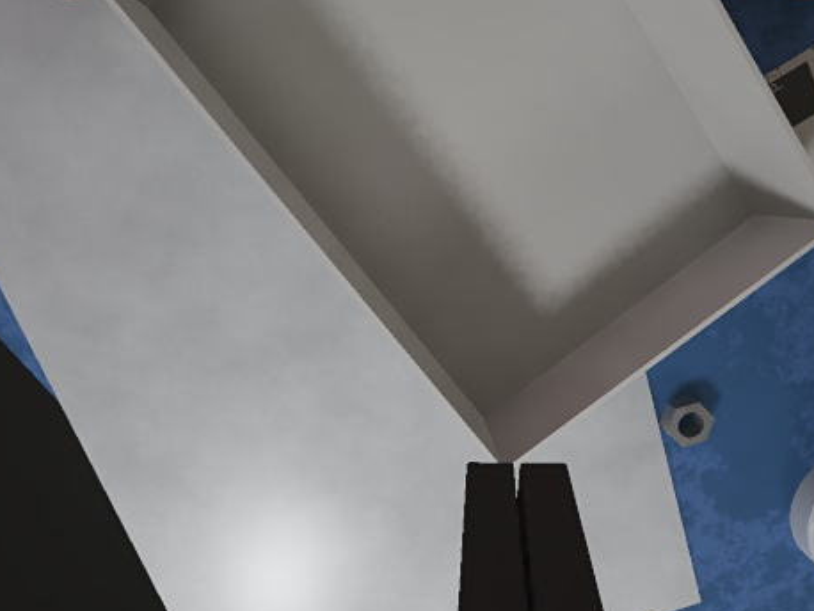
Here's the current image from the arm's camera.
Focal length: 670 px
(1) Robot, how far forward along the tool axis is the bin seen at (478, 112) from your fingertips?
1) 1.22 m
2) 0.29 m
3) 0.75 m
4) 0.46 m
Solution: 2
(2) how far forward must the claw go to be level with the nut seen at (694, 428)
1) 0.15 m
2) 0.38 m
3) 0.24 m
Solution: 3
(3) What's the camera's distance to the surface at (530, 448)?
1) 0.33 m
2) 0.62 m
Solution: 1
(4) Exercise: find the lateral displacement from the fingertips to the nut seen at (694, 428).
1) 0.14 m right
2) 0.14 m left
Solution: 1
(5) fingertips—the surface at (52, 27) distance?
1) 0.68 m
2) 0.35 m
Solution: 2
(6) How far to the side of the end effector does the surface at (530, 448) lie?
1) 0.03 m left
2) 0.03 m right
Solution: 2
